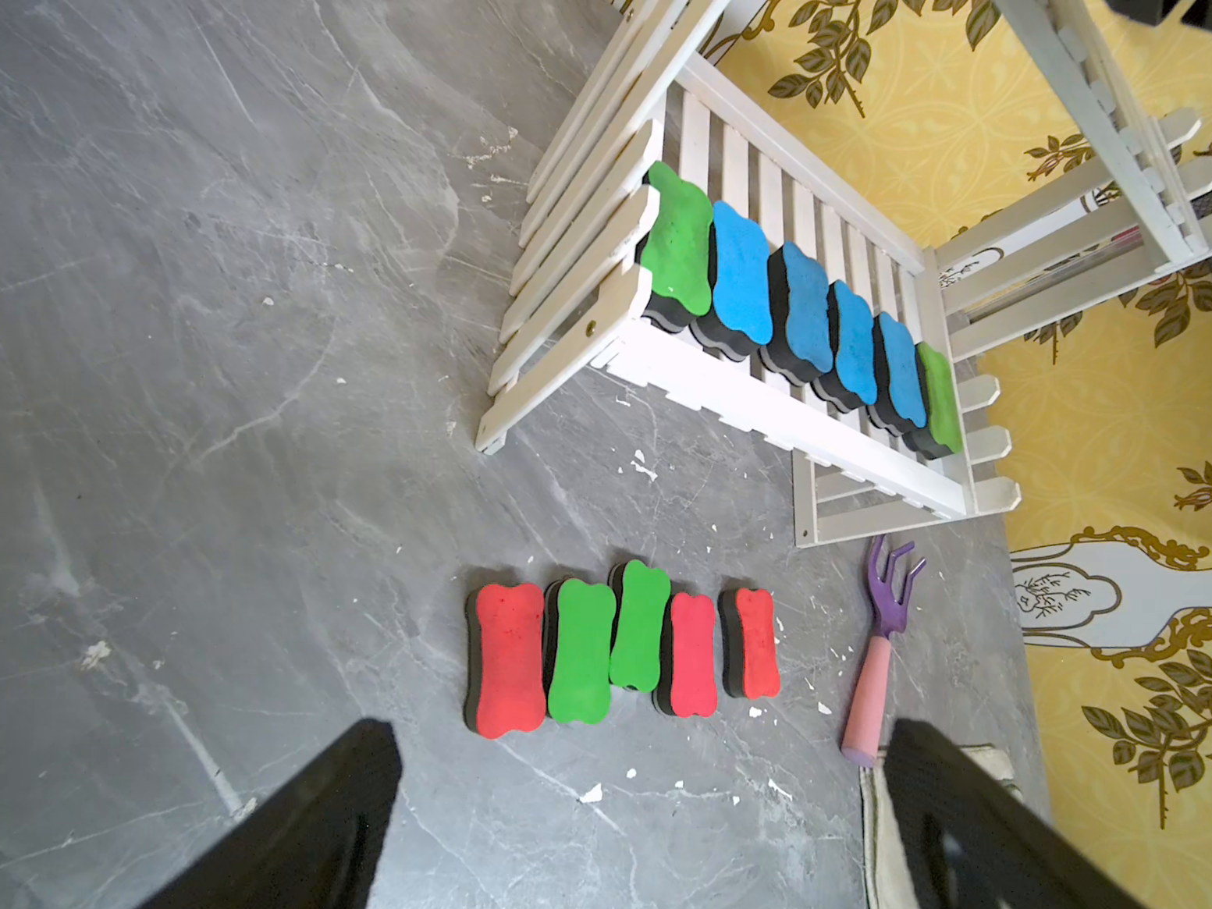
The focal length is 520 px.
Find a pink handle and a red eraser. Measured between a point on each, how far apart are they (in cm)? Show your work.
Pink handle: at (867, 710), depth ≈ 42.6 cm
Red eraser: at (508, 697), depth ≈ 26.8 cm
Offset in the image plane ≈ 26.7 cm
Depth offset = 42.6 - 26.8 = 15.8 cm
Straight-line distance = √(offset in the image plane² + depth offset²) = √(26.7² + 15.8²) = 31.0 cm
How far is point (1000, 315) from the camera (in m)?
0.368
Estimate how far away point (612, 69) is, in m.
0.300
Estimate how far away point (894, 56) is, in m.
0.564
